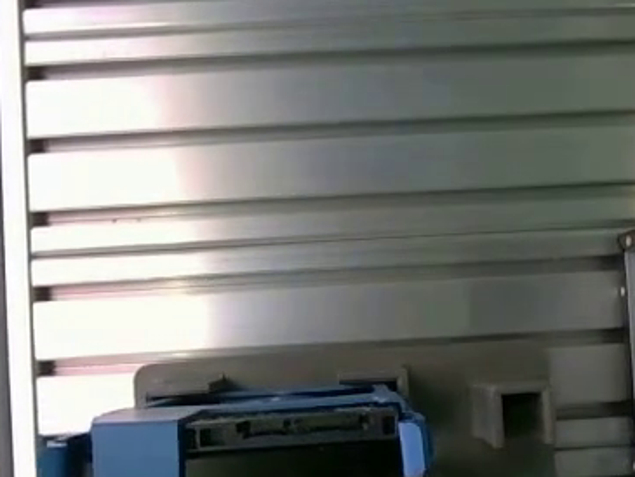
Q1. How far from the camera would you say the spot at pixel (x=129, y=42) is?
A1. 39.1 cm

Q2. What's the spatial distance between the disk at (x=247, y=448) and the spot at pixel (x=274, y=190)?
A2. 19.0 cm

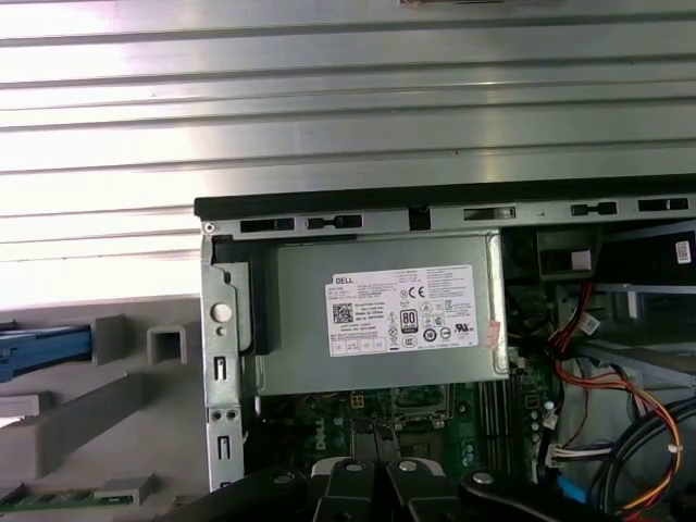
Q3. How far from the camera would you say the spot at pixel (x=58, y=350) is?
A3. 29.5 cm

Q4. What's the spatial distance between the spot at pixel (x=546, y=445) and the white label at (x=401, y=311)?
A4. 21.1 cm

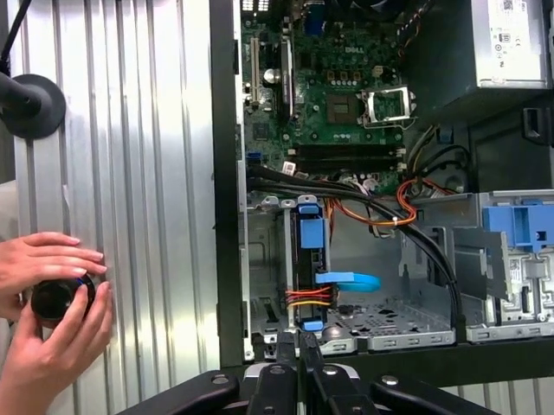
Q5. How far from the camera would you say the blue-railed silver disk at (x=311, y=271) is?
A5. 31.7 cm

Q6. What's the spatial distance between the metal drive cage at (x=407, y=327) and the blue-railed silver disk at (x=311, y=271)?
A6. 14.5 cm

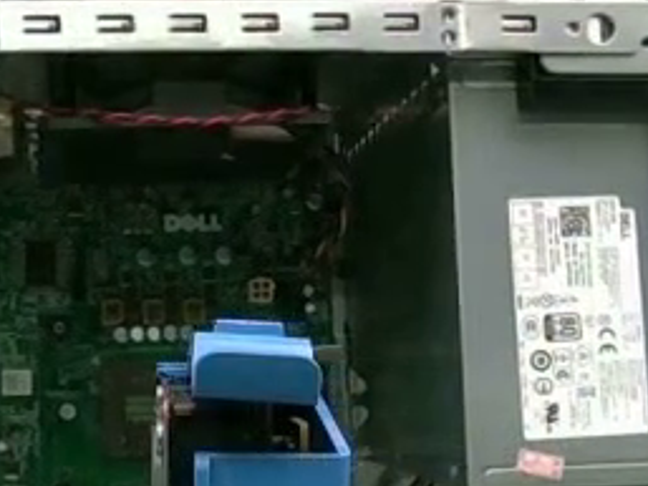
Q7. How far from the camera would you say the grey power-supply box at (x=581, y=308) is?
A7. 33.6 cm

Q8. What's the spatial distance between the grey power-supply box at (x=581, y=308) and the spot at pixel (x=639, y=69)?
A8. 7.8 cm

